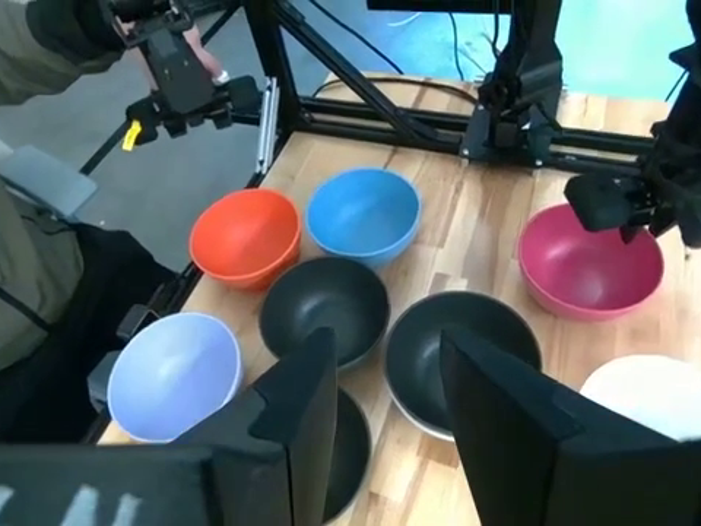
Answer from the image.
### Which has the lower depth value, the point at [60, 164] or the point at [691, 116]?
The point at [691, 116].

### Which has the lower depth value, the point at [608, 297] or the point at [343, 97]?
The point at [608, 297].

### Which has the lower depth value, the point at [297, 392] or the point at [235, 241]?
The point at [297, 392].

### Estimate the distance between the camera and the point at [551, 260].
Around 58.8 centimetres.

